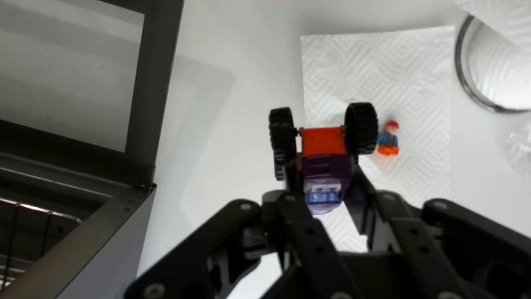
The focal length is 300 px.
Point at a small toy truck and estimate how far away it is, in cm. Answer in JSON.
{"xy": [321, 165], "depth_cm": 14.9}
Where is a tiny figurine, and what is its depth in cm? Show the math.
Pixel: (388, 139)
Opposite edges: (387, 155), (388, 121)
Span in the image = sqrt((388 - 387)^2 + (155 - 121)^2) = 34 px
True span ≈ 3.5 cm
Depth = focal length * true span / span in the image = 300 * 3.5 / 34 = 30.9 cm
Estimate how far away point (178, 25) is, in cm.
24.1
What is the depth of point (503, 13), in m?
0.219
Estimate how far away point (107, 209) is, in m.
0.241
